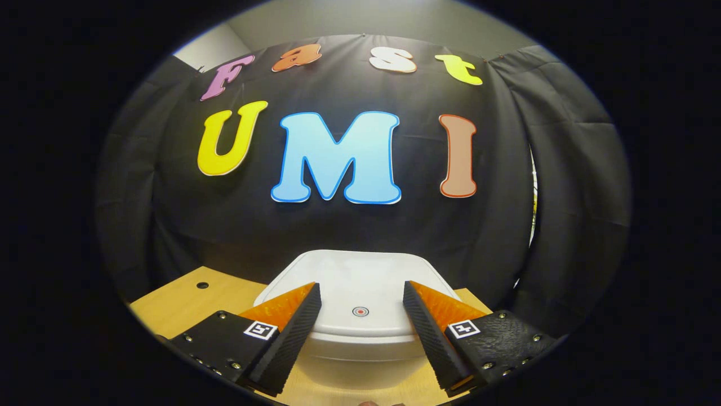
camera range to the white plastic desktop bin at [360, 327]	113 mm
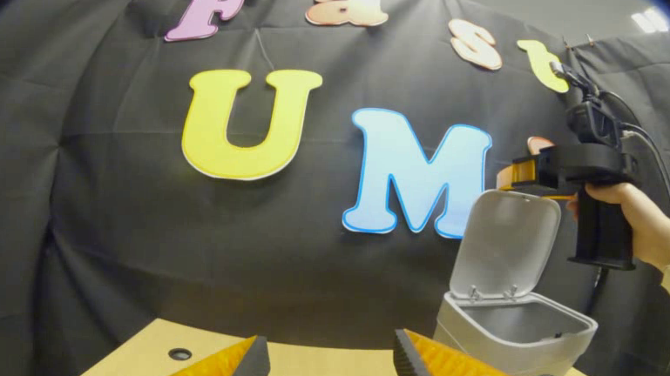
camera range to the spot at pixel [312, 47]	698 mm
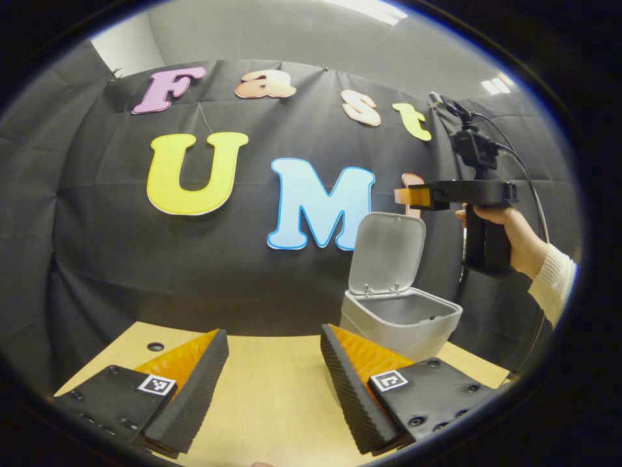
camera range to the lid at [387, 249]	481 mm
